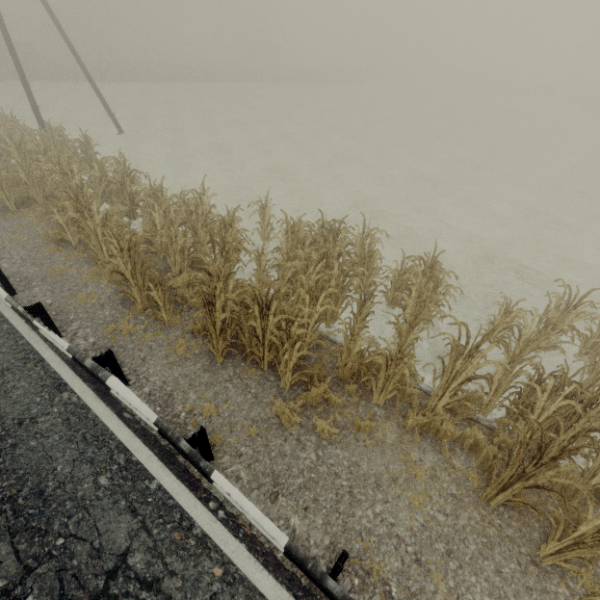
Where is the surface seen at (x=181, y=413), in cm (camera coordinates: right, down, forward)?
(-188, 180, 488)

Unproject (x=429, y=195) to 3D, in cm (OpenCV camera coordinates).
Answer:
(614, -496, 1470)

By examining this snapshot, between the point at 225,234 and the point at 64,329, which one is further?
the point at 225,234

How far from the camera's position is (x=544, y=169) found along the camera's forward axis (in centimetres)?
1960

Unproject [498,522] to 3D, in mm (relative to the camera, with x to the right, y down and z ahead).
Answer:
(2577, 2888, 4040)

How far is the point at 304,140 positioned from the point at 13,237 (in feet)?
59.5

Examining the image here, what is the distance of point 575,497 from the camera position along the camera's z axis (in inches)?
167

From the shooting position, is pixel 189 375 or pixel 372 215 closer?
pixel 189 375

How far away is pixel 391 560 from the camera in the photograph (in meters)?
3.67

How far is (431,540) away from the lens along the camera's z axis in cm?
384

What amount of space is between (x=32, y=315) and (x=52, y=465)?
2398 mm

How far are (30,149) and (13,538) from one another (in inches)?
553

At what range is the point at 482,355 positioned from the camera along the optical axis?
14.6 feet

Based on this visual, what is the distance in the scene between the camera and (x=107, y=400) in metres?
4.85

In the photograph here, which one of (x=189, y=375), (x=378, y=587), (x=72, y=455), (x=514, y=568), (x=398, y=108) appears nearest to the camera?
(x=378, y=587)

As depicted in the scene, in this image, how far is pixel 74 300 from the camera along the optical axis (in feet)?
22.0

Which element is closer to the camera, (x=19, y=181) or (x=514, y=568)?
(x=514, y=568)

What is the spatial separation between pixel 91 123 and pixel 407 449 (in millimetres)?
28008

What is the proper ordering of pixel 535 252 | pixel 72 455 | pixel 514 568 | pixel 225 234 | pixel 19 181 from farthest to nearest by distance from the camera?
pixel 535 252 → pixel 19 181 → pixel 225 234 → pixel 72 455 → pixel 514 568

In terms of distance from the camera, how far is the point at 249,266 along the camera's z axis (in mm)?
9007

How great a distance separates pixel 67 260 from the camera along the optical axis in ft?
25.5
